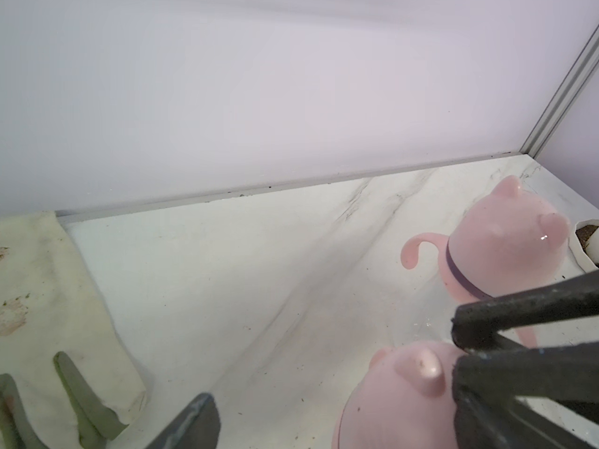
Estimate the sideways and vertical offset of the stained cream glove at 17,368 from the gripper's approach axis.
24.3 centimetres to the left, 10.4 centimetres down.

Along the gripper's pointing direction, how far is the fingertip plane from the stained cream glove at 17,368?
About 10.5 centimetres.

